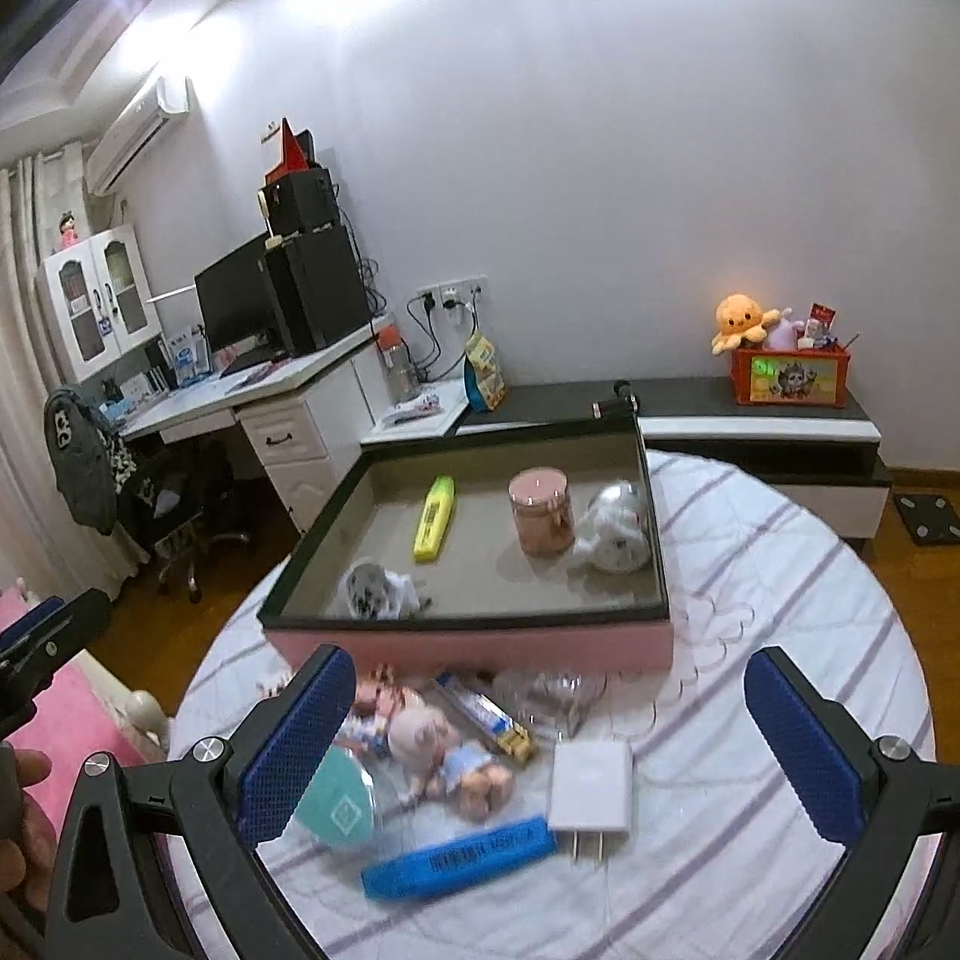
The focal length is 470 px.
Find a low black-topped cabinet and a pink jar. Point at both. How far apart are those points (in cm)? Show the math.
Low black-topped cabinet: pixel (752, 420), depth ≈ 107.5 cm
Pink jar: pixel (542, 511), depth ≈ 33.4 cm
Offset across the image ≈ 57.2 cm
Depth offset = 107.5 − 33.4 = 74.1 cm
Total distance = √(offset across the image² + depth offset²) = √(57.2² + 74.1²) = 93.6 cm
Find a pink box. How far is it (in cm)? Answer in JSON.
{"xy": [480, 648], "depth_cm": 26.2}
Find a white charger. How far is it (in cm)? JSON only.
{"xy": [591, 775], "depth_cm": 20.3}
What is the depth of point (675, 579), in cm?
31.9
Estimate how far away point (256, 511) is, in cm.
199.2
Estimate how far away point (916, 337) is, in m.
1.04
